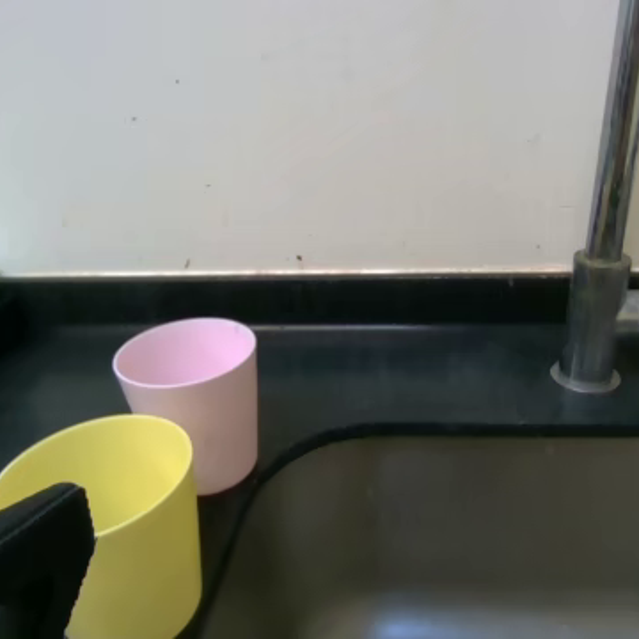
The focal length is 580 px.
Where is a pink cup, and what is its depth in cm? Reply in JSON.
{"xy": [183, 362], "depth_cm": 35.6}
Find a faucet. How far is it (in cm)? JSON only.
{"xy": [613, 311], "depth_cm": 40.1}
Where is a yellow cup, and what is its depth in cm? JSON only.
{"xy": [123, 453], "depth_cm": 27.2}
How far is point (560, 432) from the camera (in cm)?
38.2
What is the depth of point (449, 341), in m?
0.49
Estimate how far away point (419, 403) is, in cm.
40.8
